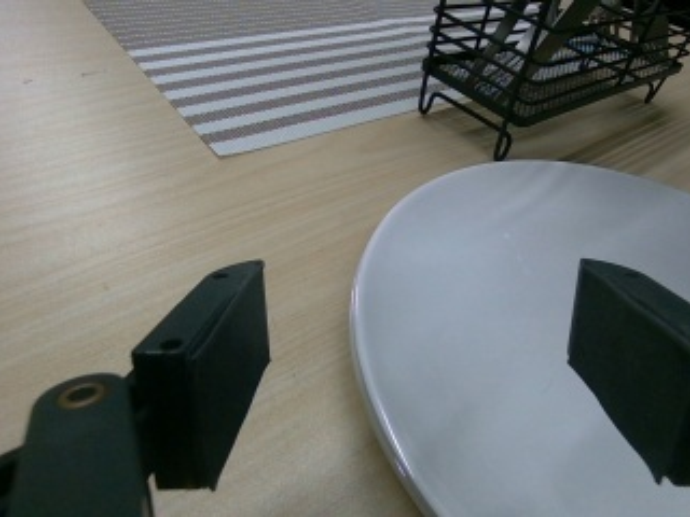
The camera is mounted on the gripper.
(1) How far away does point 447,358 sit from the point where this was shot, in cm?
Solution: 15.9 centimeters
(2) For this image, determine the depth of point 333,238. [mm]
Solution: 207 millimeters
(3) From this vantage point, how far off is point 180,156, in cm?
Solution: 24.3 centimeters
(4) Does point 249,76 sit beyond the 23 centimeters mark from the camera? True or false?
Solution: true
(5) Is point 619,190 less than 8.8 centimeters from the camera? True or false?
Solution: false
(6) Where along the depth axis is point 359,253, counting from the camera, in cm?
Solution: 20.0 centimeters
